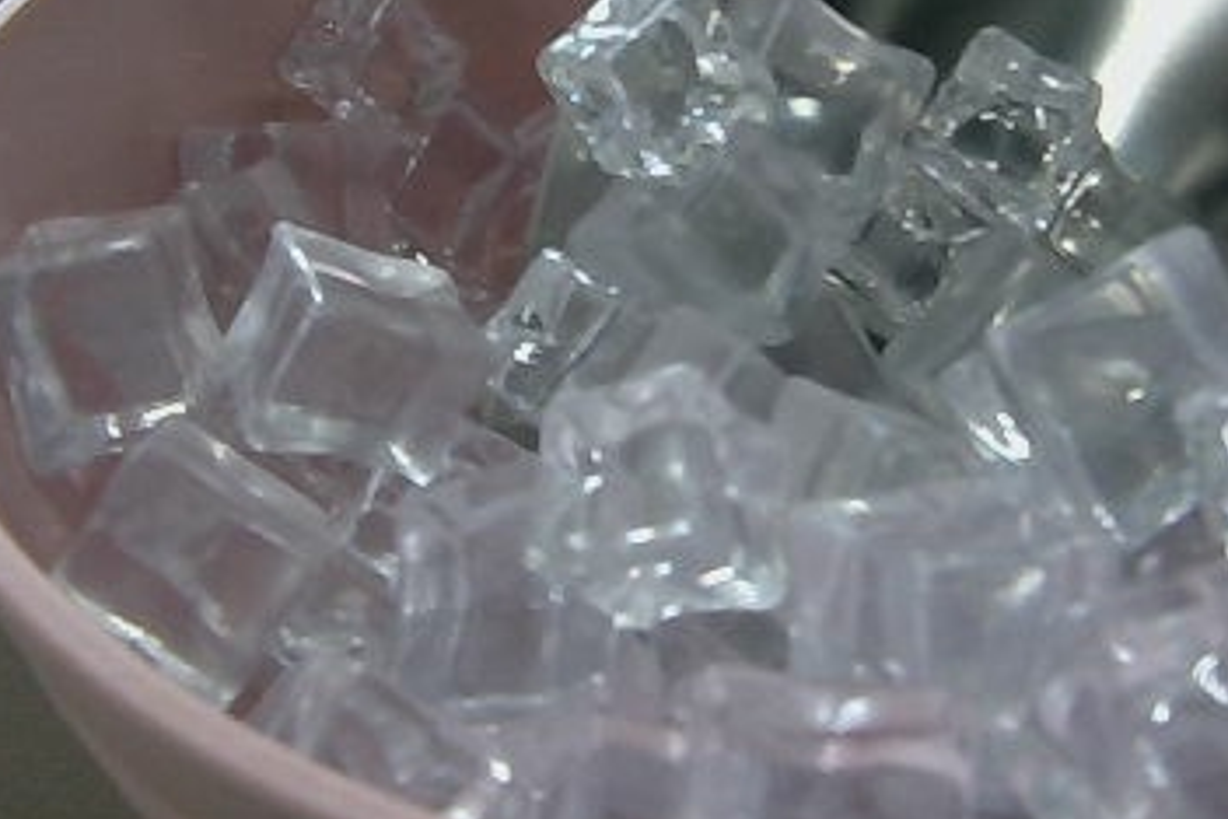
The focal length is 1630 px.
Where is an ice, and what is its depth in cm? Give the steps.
Pixel: (92, 309)
Endpoints: (5, 366), (205, 302)
Apparent size = sqrt((205 - 5)^2 + (366 - 302)^2) = 210 px
Physical size: about 2.3 cm
Depth = focal length * physical size / apparent size = 1630 * 2.3 / 210 = 17.9 cm
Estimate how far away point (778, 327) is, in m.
0.176
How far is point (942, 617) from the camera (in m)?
0.148
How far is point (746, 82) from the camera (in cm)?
18.4
